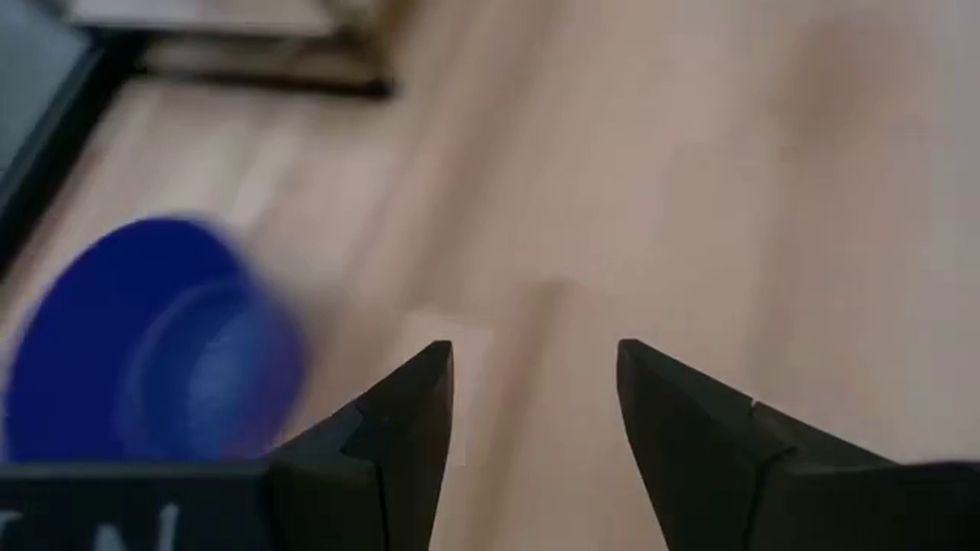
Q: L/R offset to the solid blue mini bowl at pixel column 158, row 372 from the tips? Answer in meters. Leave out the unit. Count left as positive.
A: 0.170
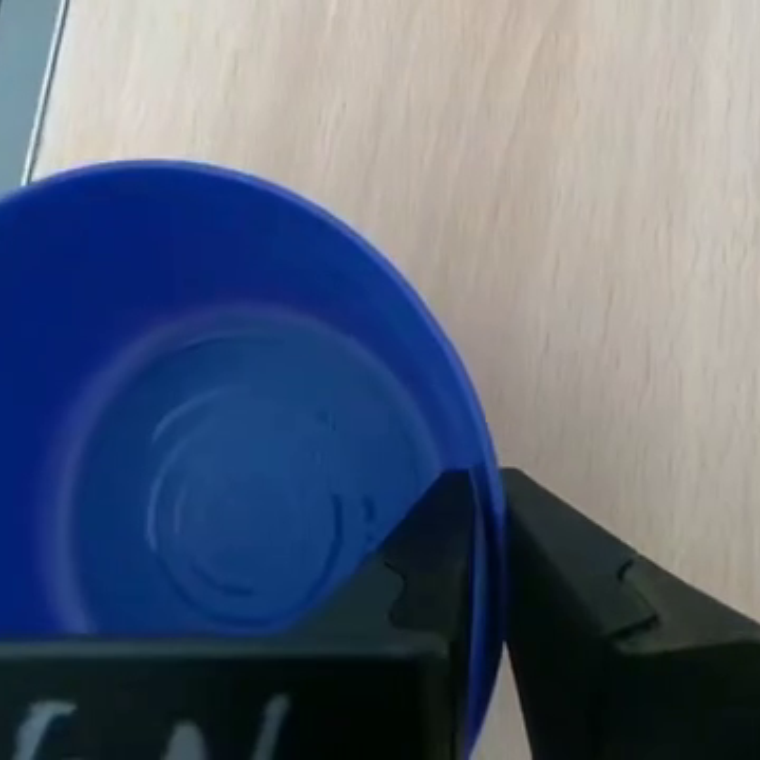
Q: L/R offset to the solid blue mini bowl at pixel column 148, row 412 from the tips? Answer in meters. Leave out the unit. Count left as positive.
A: 0.067
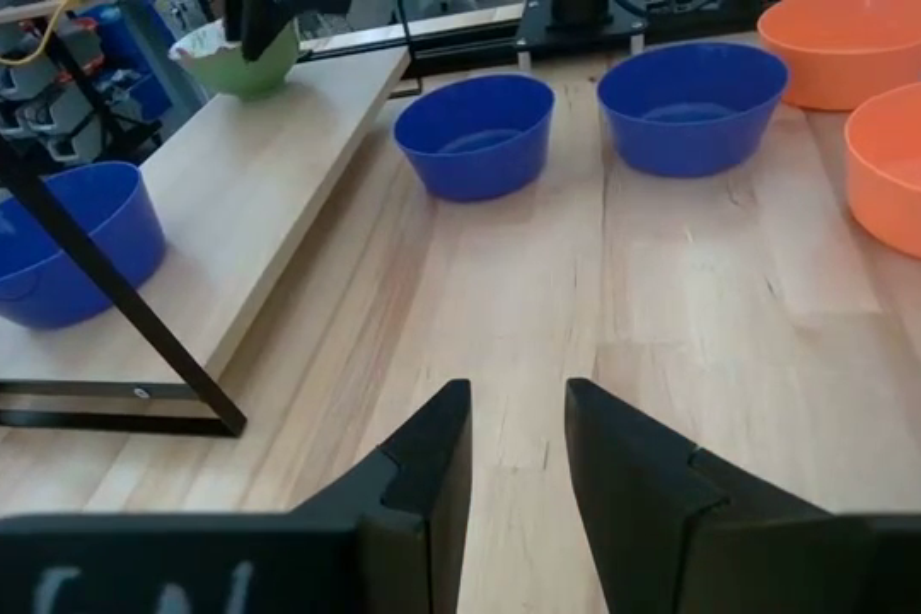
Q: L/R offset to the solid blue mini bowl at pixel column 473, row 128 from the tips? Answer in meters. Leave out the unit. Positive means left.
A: 0.010
